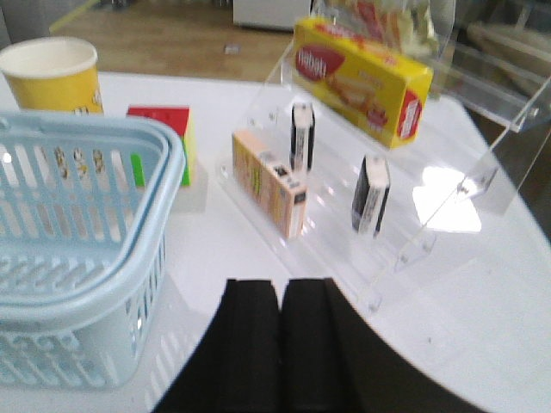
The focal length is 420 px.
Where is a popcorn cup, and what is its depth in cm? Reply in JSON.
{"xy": [45, 75], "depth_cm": 50.1}
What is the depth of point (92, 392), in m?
0.390
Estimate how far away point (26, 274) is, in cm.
48.2
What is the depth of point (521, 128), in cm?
37.6
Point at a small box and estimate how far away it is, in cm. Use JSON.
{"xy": [374, 85], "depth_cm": 44.7}
